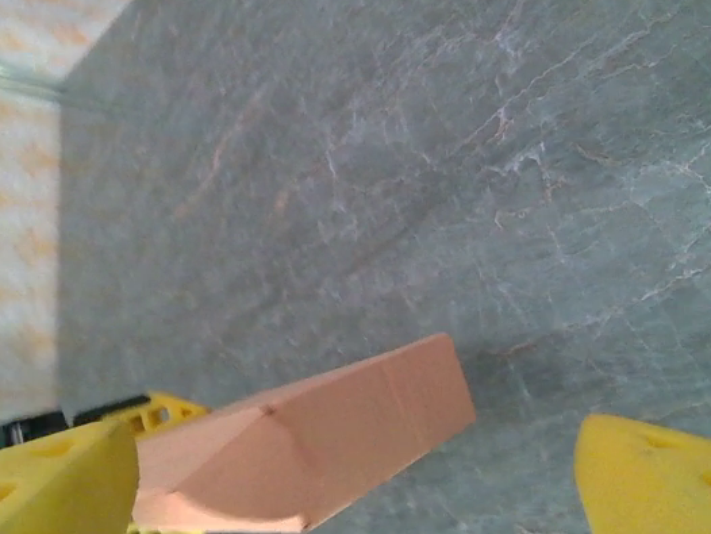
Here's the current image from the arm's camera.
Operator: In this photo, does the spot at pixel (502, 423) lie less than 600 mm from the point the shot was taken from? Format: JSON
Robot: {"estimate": true}
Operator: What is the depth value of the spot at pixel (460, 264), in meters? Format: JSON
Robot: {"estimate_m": 0.305}
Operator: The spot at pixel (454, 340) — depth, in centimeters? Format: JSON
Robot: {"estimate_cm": 30.5}
